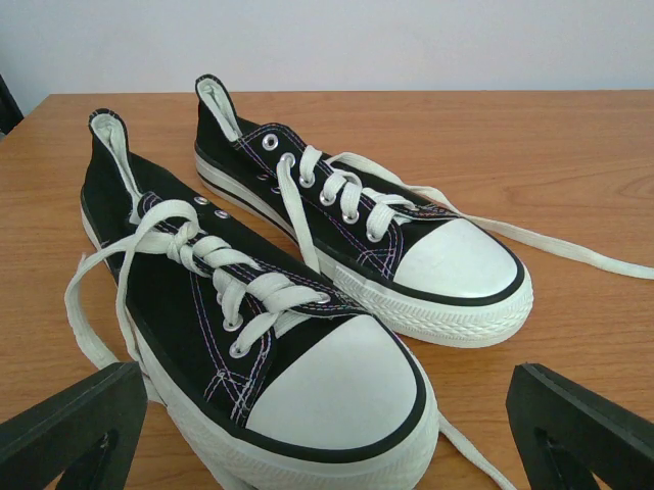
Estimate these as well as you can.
### How much distance separates the camera from the spot at (580, 459)?
A) 70 millimetres B) 176 millimetres C) 44 millimetres D) 111 millimetres
A) 70 millimetres

### How much distance separates the camera from the spot at (296, 442)?
A) 233 millimetres B) 128 millimetres
B) 128 millimetres

### How much distance separates the camera from the spot at (216, 381)?
A) 530 millimetres B) 145 millimetres C) 277 millimetres
B) 145 millimetres

### How much distance separates the camera from the spot at (226, 151)?
A) 257 millimetres B) 434 millimetres C) 734 millimetres D) 152 millimetres
A) 257 millimetres

### How much distance separates the camera from the spot at (389, 365)?
A) 208 millimetres B) 292 millimetres C) 149 millimetres
C) 149 millimetres

